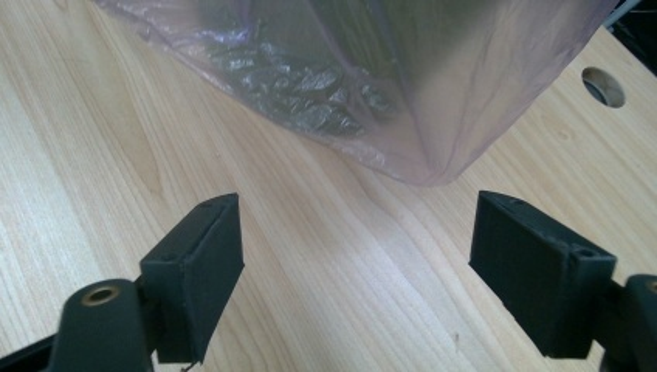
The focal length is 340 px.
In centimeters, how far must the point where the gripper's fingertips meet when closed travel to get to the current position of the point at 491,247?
4.3

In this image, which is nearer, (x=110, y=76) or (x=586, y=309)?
(x=586, y=309)

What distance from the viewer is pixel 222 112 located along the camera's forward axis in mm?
212

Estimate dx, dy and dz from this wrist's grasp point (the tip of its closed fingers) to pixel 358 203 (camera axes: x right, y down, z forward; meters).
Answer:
(0.010, 0.005, 0.098)

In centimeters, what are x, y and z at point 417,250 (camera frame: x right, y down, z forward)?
(5.6, 4.0, 20.8)

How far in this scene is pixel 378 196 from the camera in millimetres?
217

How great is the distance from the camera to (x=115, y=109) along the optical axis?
0.641ft

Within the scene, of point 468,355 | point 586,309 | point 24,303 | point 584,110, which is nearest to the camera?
point 586,309

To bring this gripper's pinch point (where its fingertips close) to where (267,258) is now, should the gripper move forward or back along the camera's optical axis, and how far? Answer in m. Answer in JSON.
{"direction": "forward", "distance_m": 0.071}

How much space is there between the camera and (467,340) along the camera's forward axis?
0.194m

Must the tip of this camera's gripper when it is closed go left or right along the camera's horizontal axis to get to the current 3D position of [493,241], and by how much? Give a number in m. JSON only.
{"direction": "right", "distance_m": 0.034}

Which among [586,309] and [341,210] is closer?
[586,309]

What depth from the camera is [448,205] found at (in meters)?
0.227

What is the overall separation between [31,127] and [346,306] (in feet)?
0.641

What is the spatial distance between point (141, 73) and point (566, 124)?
33.4cm

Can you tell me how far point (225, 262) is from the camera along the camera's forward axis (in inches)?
3.30

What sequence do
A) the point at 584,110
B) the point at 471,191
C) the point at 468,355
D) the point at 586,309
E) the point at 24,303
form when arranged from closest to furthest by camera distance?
the point at 586,309
the point at 24,303
the point at 468,355
the point at 471,191
the point at 584,110

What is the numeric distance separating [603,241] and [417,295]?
163mm

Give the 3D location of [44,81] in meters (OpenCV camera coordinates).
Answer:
(-0.162, -0.060, 0.191)

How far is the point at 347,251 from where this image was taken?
0.645 feet

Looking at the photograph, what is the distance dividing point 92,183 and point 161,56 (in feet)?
0.308

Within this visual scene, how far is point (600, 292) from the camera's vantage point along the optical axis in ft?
0.211

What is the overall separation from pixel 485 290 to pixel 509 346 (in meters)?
0.033

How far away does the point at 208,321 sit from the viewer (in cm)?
7.3

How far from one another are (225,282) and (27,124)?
0.177m

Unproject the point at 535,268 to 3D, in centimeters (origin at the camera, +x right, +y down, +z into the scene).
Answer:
(4.5, 1.8, 7.3)

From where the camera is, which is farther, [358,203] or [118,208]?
[358,203]
